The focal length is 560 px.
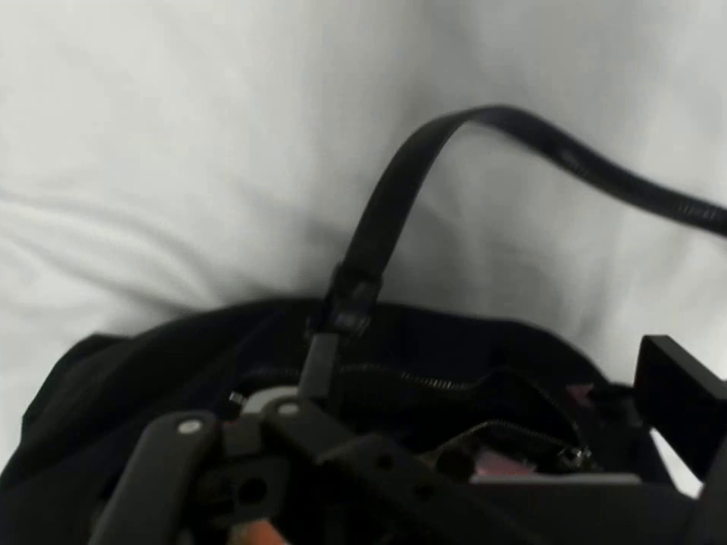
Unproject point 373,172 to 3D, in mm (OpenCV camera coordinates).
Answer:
(5, -52, 286)

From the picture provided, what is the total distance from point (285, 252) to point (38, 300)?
13.3cm

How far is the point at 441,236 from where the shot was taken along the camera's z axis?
0.971 ft

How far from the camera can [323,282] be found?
30.1 centimetres

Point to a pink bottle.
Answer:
[503, 463]

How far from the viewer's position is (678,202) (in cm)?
29.1

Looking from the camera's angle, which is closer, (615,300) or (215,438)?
(215,438)

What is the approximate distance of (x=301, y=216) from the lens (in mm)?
291

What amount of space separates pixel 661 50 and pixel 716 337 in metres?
0.163

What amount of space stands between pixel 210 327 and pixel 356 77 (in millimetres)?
139

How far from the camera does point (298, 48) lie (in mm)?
270

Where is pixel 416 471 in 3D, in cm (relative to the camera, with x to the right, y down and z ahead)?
(0.9, 3.2, 8.9)

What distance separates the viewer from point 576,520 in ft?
0.281

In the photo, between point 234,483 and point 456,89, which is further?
point 456,89

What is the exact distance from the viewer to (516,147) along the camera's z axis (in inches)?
11.18

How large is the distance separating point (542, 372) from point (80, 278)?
23.9 cm

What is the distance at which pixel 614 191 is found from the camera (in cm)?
29.0
